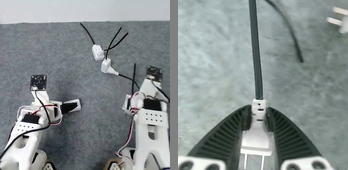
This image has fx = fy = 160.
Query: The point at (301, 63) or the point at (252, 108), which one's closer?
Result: the point at (252, 108)
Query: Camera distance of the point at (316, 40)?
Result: 16.4 centimeters
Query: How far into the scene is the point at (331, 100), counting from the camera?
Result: 16.7 centimeters
